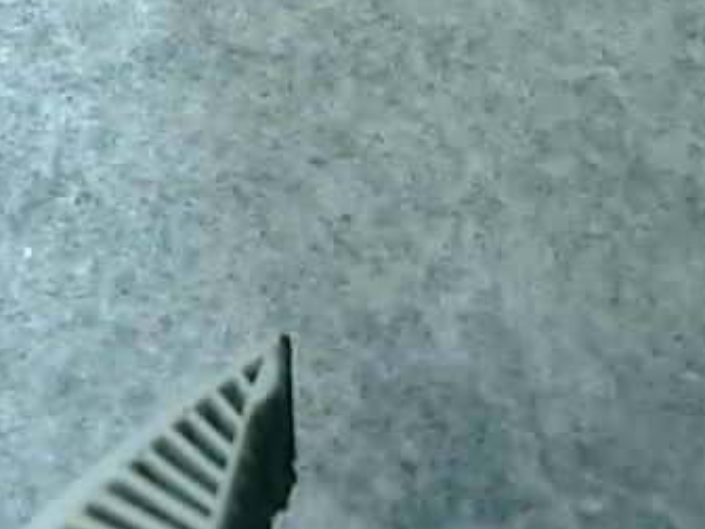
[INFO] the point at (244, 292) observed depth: 0.205 metres
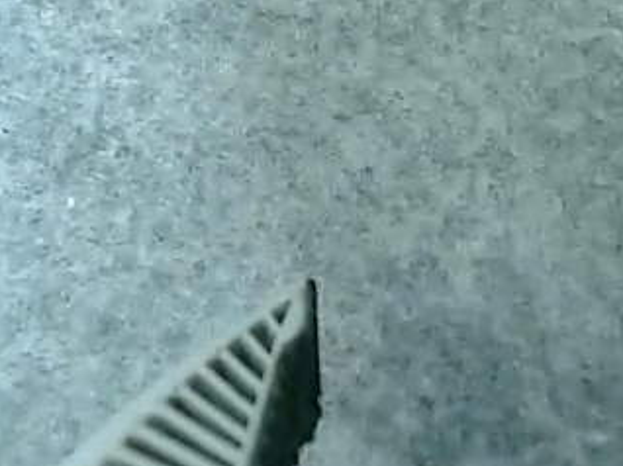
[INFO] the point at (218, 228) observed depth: 0.205 metres
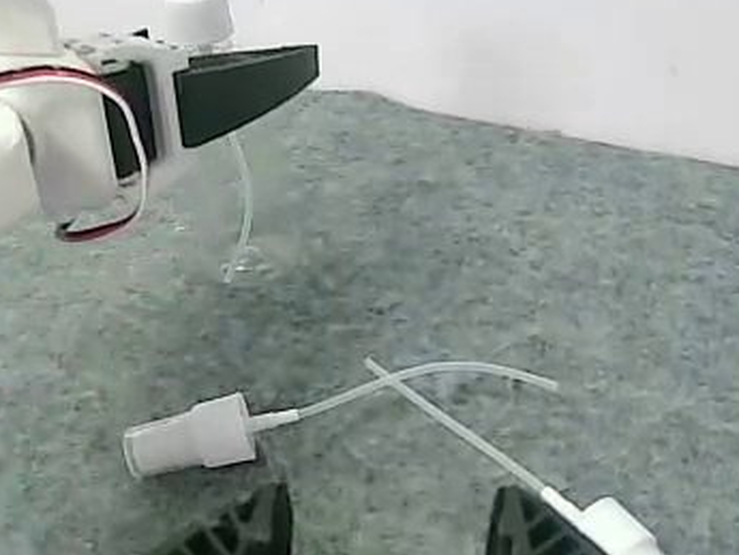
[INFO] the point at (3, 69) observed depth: 0.273 metres
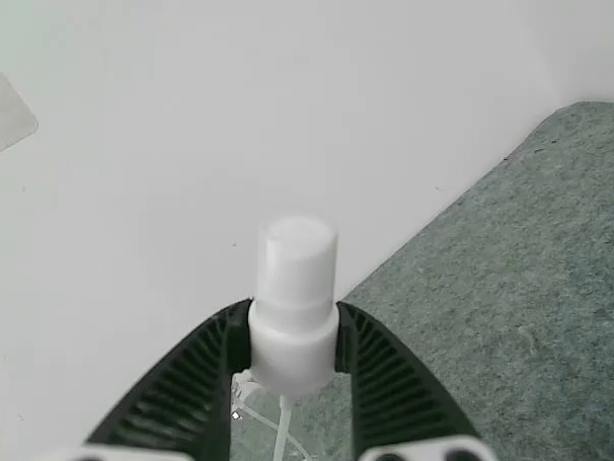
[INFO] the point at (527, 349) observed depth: 0.269 metres
